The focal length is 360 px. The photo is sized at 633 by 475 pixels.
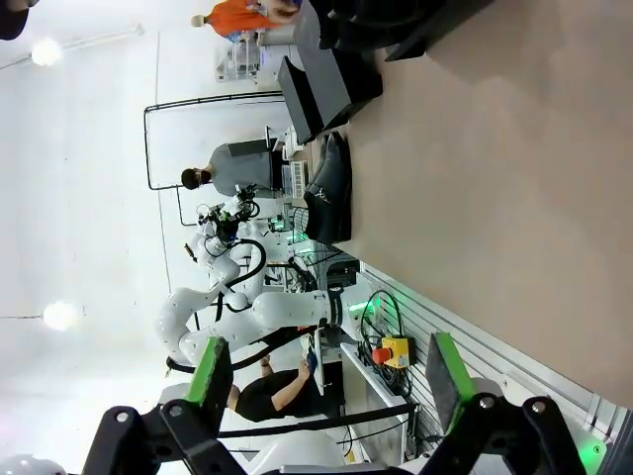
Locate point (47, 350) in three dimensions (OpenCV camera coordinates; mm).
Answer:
(-3880, 1524, 3955)

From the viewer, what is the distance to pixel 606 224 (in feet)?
0.657

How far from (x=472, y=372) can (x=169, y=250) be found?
15.046ft

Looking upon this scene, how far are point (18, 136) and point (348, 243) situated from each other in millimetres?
5472

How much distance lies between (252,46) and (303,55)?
15.499ft

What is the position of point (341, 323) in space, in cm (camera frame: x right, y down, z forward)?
(7.7, 25.1, 113.1)

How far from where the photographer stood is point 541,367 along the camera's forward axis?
42.8 centimetres

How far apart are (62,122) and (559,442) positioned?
5633 millimetres

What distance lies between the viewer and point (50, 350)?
397.0cm

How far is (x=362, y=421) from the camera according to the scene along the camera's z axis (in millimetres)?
737

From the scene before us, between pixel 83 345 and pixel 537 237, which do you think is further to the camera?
pixel 83 345

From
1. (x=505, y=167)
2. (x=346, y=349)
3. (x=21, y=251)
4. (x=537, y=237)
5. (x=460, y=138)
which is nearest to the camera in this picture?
(x=537, y=237)

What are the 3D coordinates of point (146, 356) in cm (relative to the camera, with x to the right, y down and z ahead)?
(-234.5, 153.6, 437.8)

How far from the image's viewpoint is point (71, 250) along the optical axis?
408.8cm

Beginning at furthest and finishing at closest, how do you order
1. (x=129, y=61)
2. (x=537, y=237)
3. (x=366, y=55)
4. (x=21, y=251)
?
1. (x=129, y=61)
2. (x=21, y=251)
3. (x=366, y=55)
4. (x=537, y=237)

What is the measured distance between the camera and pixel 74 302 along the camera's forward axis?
410.3 centimetres

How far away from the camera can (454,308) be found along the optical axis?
43.3 centimetres

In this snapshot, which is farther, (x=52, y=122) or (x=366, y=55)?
(x=52, y=122)

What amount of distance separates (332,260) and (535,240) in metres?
1.913

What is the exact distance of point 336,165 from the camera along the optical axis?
2.702 feet

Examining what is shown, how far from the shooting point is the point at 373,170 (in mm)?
683

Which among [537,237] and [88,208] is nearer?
[537,237]

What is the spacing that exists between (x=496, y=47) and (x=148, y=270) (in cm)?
484.4
